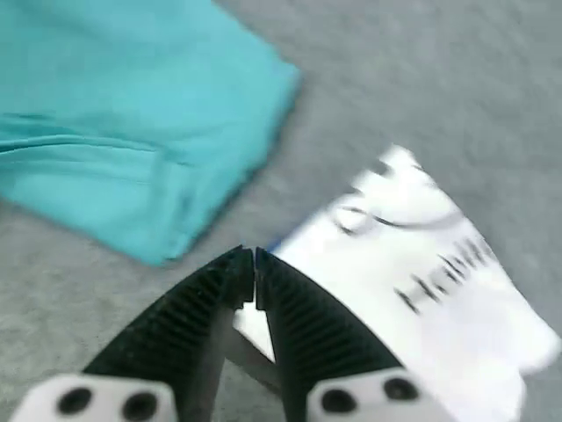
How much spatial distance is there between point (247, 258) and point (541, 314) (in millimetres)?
331

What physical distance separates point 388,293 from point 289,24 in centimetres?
17.4

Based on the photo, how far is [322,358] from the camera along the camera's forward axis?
8.9cm

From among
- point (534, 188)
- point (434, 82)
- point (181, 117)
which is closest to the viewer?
point (181, 117)

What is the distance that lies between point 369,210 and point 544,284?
20.9 cm

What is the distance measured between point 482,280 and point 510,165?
111 millimetres

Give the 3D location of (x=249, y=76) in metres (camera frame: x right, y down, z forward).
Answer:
(-0.016, -0.080, 0.246)

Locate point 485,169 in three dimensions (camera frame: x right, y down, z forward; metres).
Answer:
(0.158, -0.028, 0.302)

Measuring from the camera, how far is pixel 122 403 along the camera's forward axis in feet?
0.235

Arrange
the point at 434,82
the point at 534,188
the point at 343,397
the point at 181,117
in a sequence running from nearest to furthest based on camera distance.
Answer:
the point at 343,397, the point at 181,117, the point at 434,82, the point at 534,188

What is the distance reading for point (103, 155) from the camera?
9.19 inches

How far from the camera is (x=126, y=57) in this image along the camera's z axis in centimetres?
22.7

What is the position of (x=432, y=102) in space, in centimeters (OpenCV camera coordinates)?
(10.9, -7.3, 28.0)

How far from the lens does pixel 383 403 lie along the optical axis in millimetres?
73

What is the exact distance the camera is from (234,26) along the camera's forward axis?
238 millimetres

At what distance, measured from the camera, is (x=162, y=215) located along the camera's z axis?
0.815ft

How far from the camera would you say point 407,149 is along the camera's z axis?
28.3 centimetres

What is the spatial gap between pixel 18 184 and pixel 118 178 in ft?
0.175

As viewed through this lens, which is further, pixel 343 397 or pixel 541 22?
pixel 541 22

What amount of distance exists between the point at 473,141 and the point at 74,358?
0.311 meters

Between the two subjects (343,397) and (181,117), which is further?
(181,117)

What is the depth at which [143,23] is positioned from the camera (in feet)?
0.741

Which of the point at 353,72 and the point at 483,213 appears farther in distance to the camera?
the point at 483,213
